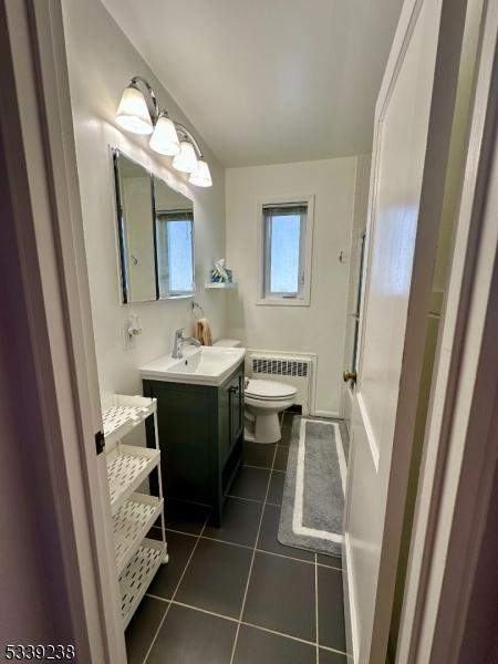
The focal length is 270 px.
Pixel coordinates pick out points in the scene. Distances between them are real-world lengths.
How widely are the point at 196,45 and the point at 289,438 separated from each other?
2604 mm

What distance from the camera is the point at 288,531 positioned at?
4.88ft

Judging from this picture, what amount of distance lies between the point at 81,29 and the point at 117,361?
1.28 metres

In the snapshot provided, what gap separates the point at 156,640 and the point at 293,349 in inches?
83.4

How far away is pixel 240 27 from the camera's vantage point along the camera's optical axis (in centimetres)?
120

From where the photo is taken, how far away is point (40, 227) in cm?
50

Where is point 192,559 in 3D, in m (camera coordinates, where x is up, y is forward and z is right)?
(-1.11, 1.33, -0.28)

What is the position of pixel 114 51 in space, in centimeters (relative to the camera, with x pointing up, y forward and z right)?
(120, 117, -58)

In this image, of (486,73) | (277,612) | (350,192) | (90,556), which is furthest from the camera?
(350,192)

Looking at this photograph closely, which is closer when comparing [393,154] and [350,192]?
[393,154]

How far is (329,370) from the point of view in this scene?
8.76ft

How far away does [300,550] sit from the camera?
1387 millimetres

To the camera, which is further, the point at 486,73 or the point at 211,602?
the point at 211,602

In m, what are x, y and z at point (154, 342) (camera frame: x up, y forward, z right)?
(-0.06, 1.58, -0.55)

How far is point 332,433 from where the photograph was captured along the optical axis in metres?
2.47

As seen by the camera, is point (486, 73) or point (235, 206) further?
point (235, 206)

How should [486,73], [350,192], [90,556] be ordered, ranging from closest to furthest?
[486,73], [90,556], [350,192]

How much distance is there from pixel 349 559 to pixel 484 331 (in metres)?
1.14

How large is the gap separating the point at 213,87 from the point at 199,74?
112mm

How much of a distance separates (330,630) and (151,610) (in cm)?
73

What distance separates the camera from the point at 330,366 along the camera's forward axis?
266 centimetres

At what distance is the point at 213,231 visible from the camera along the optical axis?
2.38 meters

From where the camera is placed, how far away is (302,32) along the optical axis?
1.23 metres
